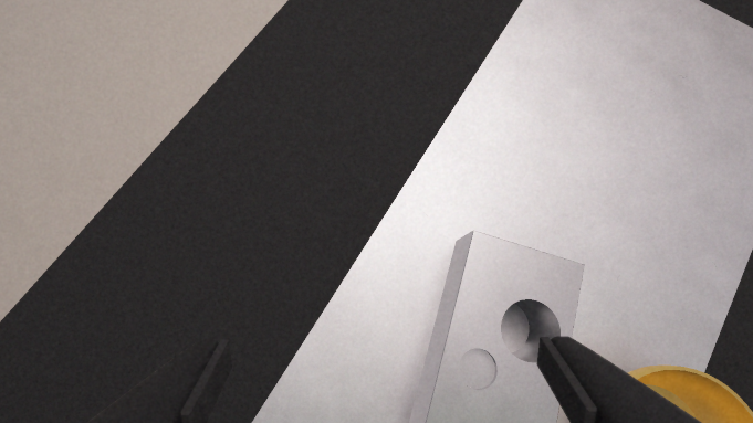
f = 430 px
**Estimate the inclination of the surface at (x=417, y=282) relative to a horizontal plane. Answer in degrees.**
About 0 deg

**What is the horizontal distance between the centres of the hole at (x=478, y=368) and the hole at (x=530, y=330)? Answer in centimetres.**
About 3.9 cm

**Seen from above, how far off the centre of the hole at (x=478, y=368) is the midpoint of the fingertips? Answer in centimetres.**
About 6.8 cm

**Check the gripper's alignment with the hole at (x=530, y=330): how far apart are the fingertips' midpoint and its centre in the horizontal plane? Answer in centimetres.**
About 9.7 cm

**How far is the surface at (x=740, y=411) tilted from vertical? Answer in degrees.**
About 7 deg

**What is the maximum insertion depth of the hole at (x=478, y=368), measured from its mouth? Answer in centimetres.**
About 0.4 cm

